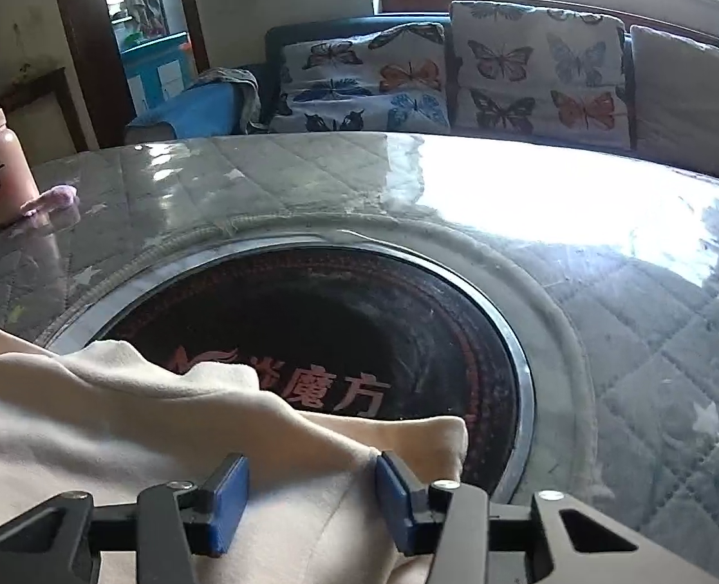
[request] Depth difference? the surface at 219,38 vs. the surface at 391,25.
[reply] 28.2 centimetres
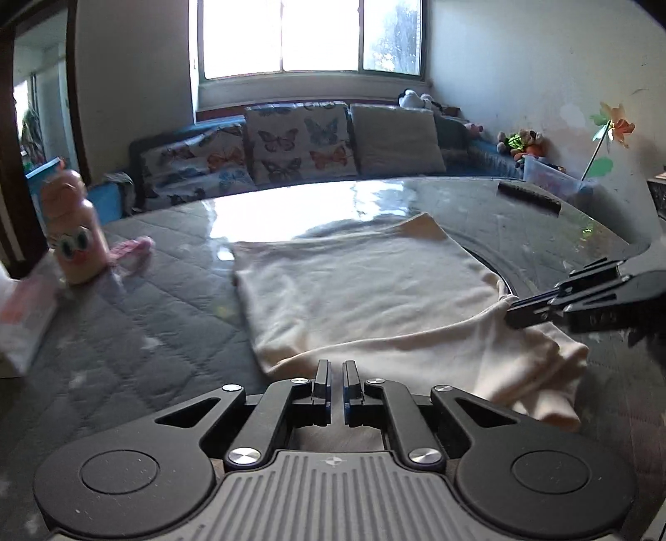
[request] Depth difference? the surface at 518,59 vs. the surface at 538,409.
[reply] 120.8 centimetres
